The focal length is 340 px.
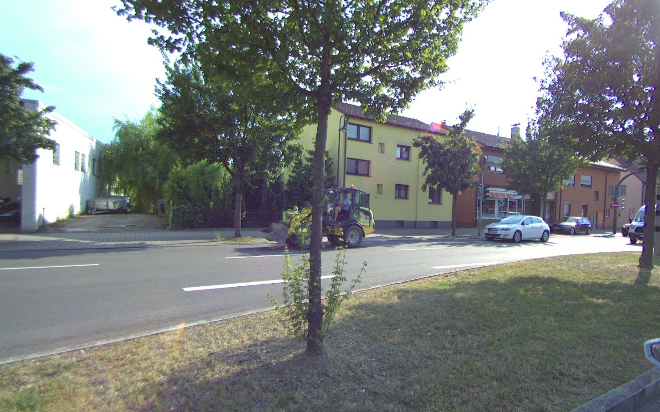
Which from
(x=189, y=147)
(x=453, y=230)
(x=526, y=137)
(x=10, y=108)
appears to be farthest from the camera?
(x=526, y=137)

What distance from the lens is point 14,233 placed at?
1262 centimetres

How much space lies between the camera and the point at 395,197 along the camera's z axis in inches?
962

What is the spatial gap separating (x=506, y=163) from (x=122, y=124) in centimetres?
2912

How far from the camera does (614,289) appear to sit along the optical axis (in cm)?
624

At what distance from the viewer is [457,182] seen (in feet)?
68.4

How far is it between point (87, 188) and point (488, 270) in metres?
23.9

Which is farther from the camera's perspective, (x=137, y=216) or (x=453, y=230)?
(x=453, y=230)

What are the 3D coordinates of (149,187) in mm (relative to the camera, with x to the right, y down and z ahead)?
(-13609, -1475, 25171)

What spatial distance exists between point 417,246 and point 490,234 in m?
7.66

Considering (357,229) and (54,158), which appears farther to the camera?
(54,158)

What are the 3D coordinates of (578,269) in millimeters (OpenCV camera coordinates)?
(6102, 1461, 8391)

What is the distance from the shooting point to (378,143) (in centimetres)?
2363

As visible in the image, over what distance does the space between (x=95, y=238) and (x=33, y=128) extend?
413cm

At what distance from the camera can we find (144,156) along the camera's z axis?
77.4 feet

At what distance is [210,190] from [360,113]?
21.5 meters

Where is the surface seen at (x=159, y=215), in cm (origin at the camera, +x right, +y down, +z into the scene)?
(-1069, 42, 2088)

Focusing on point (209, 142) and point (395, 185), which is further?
point (395, 185)

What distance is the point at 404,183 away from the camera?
25112 millimetres

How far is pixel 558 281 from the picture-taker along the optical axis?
22.6 feet

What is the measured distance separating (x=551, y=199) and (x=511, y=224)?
21082 mm

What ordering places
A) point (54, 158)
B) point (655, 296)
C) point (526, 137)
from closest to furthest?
1. point (655, 296)
2. point (54, 158)
3. point (526, 137)

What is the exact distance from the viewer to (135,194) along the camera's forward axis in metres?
24.6
